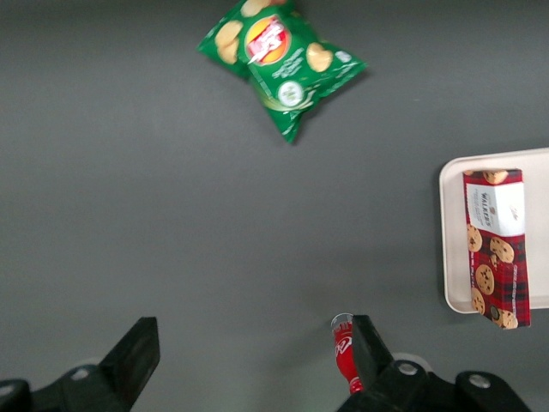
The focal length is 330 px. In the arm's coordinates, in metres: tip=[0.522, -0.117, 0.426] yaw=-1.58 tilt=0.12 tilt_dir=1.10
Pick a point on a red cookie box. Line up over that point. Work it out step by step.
Red cookie box: pixel (494, 192)
Going straight down, the gripper lands at: (295, 213)
Error right in the picture: about 0.285 m
Error up in the picture: about 0.040 m
Picture right, in the arm's axes = (cos(yaw), sin(yaw)) = (cos(-1.58), sin(-1.58)) = (-0.009, -1.000)
Picture up, in the arm's axes = (-sin(yaw), cos(yaw)) = (1.000, -0.009)
Move = error right * picture right + error up * picture up = 0.285 * (-0.009, -1.000) + 0.040 * (1.000, -0.009) = (0.037, -0.285) m
Target = tip + move = (0.522, -0.117) + (0.037, -0.285) = (0.559, -0.402) m
Length of the move = sqrt(0.037^2 + (-0.285)^2) = 0.287 m
Lined up before moving (within 0.02 m)? 0.287 >= 0.02, so no
